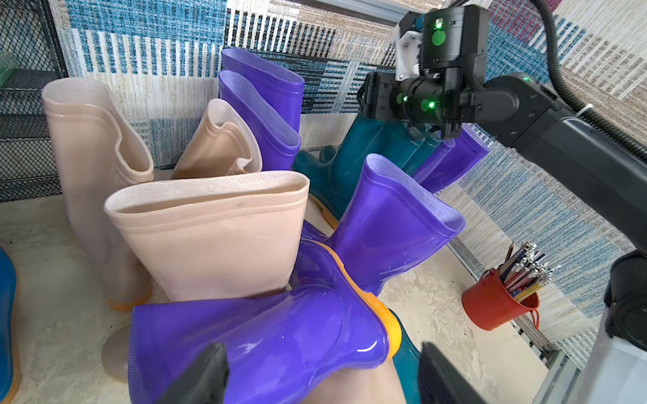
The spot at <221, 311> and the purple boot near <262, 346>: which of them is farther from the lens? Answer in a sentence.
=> Of the spot at <221, 311> and the purple boot near <262, 346>, the more distant from the viewpoint is the spot at <221, 311>.
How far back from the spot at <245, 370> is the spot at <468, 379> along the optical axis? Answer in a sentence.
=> How much farther the spot at <468, 379> is than the spot at <245, 370> from the camera: 33.1 centimeters.
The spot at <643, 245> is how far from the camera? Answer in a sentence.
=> In camera coordinates, the spot at <643, 245> has a depth of 27.7 centimeters.
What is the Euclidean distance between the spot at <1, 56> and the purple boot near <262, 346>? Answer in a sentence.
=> Between the spot at <1, 56> and the purple boot near <262, 346>, the distance is 47.0 centimeters.
